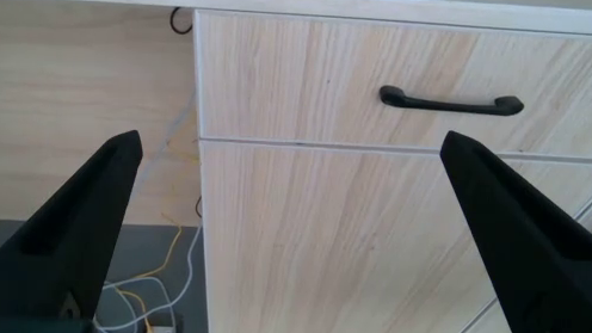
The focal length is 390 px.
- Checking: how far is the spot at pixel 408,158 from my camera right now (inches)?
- About 16 inches
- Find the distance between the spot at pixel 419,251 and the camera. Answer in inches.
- About 21 inches
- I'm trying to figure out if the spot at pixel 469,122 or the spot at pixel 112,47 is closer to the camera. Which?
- The spot at pixel 469,122
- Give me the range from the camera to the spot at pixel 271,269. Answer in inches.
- About 21 inches
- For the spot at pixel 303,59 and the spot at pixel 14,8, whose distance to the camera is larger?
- The spot at pixel 14,8
